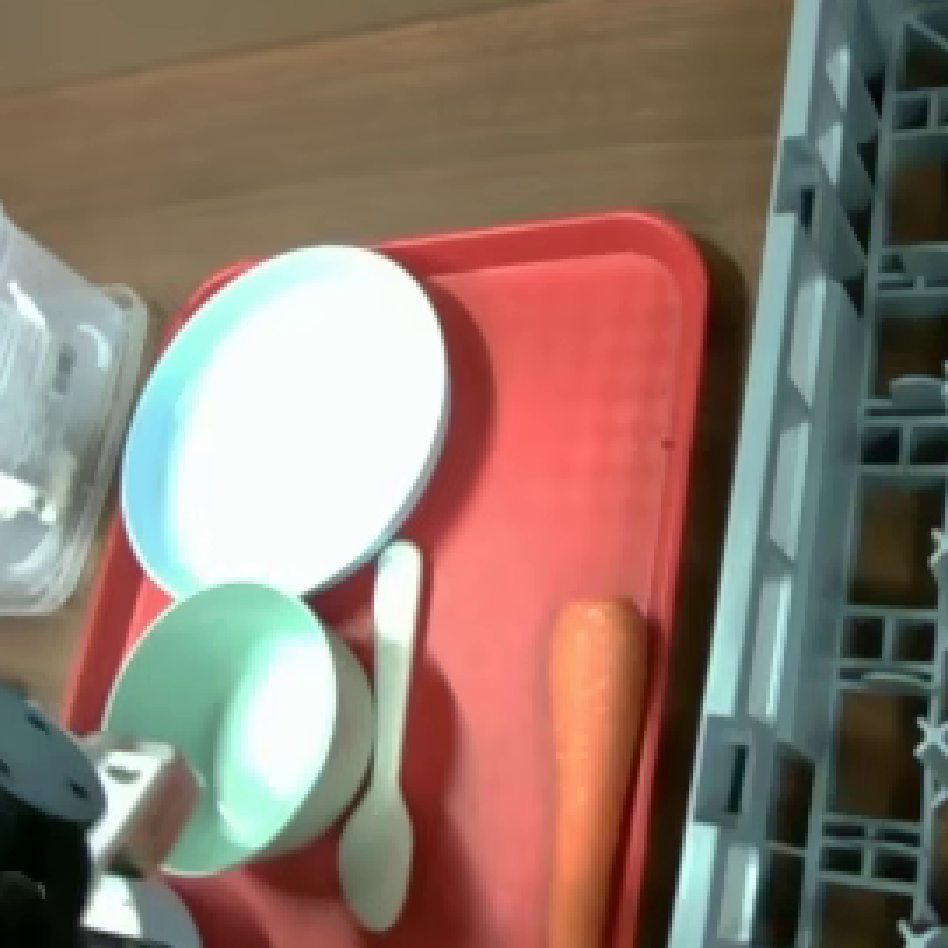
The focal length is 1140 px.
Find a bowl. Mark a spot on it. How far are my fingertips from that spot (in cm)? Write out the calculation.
Where the fingertips would meet: at (591, 935), depth ≈ 9.5 cm
Bowl: at (243, 690), depth ≈ 50.1 cm
Ahead = object depth − fingertip depth = 50.1 − 9.5 = 40.6 cm
Right of the fingertips ≈ -15.5 cm
Down from the fingertips ≈ 4.1 cm
Distance = √(ahead² + right² + down²) = √(40.6² + (-15.5)² + 4.1²) = 43.7 cm
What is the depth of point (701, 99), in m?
0.52
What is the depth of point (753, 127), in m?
0.50
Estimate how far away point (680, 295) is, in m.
0.48
